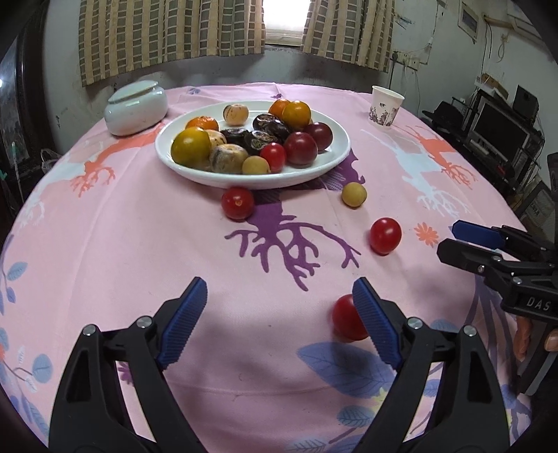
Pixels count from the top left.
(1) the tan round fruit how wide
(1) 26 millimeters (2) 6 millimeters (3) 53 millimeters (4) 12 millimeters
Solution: 1
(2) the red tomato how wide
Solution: 29 millimeters
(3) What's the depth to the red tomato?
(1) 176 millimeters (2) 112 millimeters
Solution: 1
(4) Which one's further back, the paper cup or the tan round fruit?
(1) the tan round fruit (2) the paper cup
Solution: 2
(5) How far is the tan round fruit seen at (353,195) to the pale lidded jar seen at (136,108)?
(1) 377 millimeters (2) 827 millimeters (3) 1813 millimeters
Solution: 1
